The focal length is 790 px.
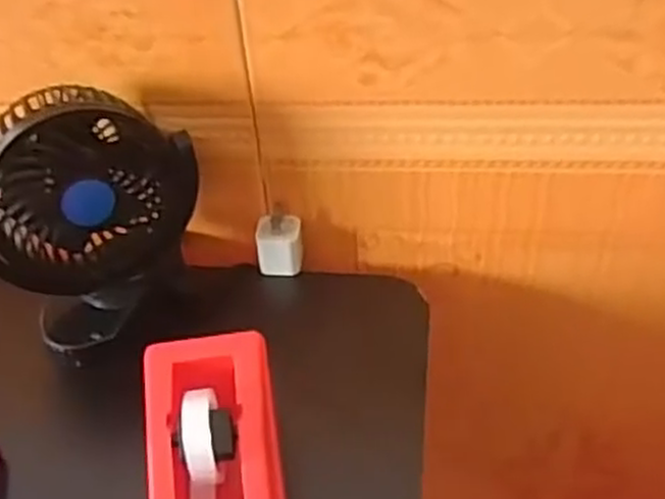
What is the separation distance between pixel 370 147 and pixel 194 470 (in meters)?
0.227

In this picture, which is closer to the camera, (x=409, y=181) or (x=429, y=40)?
(x=429, y=40)

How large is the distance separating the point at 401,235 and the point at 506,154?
8.8 cm

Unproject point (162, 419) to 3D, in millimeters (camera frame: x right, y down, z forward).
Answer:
(-76, 77, 350)

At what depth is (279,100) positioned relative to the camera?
0.457 metres

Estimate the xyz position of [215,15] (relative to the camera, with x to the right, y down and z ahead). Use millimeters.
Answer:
(-62, -122, 423)

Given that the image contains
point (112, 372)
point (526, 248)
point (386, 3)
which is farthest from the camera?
point (526, 248)

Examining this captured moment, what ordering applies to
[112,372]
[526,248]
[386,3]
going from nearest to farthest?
1. [386,3]
2. [112,372]
3. [526,248]

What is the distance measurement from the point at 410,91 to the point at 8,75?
22.9 centimetres

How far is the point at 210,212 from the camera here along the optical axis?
1.671 ft

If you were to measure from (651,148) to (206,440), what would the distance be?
296 mm

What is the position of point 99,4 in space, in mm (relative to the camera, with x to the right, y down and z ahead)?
(-124, -129, 424)

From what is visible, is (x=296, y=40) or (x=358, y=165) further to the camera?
(x=358, y=165)

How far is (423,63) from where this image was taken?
1.412ft

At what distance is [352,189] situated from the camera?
1.626 feet

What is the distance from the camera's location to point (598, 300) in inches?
21.60

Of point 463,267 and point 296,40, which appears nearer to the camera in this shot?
point 296,40

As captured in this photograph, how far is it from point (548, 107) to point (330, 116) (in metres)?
0.120

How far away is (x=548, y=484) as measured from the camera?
0.712 metres

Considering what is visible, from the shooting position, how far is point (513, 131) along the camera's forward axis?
17.82 inches

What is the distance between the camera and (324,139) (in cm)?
47.4

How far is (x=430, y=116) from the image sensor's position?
451 mm

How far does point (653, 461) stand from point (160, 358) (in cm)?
48.0
